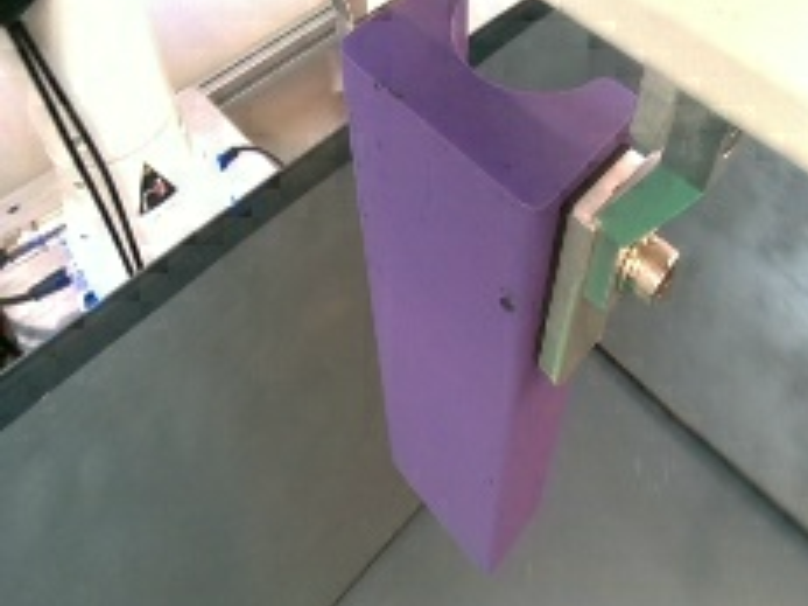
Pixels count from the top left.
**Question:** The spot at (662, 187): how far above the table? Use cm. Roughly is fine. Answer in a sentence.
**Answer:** The spot at (662, 187) is 36 cm above the table.

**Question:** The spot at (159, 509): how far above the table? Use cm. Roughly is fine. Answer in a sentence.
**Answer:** Relative to the table, the height of the spot at (159, 509) is 10 cm.

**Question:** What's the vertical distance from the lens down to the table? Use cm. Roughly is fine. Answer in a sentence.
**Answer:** The camera is 43 cm above the table.

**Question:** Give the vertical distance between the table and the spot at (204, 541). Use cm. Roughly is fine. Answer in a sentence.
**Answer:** Relative to the table, the height of the spot at (204, 541) is 8 cm.

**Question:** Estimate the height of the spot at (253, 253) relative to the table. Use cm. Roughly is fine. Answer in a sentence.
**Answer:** The spot at (253, 253) is 15 cm above the table.

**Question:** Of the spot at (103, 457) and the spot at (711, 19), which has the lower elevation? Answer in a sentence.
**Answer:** The one that's lower is the spot at (103, 457).

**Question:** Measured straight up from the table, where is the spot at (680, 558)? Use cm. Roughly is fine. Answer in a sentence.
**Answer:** Relative to the table, the height of the spot at (680, 558) is 0 cm.

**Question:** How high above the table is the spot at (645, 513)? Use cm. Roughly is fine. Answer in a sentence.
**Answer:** Relative to the table, the height of the spot at (645, 513) is 0 cm.

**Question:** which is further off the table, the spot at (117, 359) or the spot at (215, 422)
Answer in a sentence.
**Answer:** The one that's higher is the spot at (117, 359).

